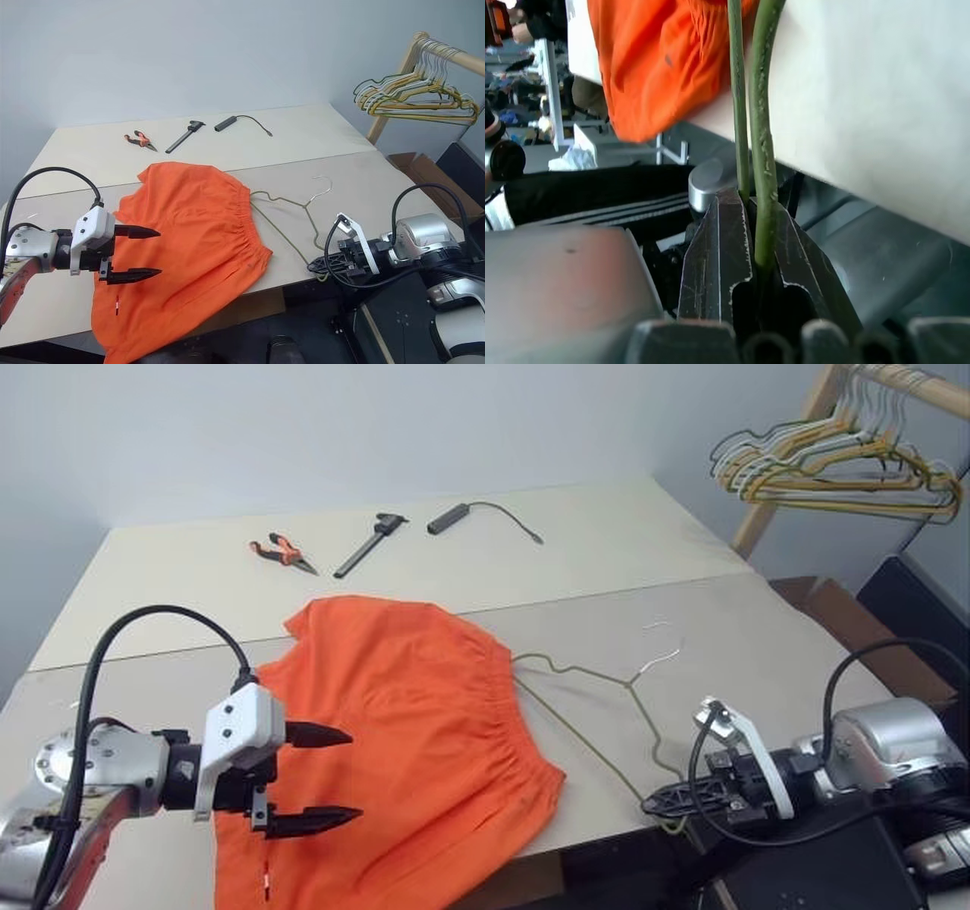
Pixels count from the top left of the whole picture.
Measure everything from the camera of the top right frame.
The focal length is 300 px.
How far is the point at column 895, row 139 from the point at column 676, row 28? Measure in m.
I'd say 0.147m.

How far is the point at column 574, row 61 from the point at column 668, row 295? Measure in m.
I'd say 0.603m.

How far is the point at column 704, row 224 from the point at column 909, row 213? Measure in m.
I'd say 0.080m.

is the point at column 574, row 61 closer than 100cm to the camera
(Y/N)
Y

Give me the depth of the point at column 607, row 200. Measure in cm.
82.4cm, roughly.

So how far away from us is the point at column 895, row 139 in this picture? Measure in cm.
It's roughly 10.9cm from the lens.

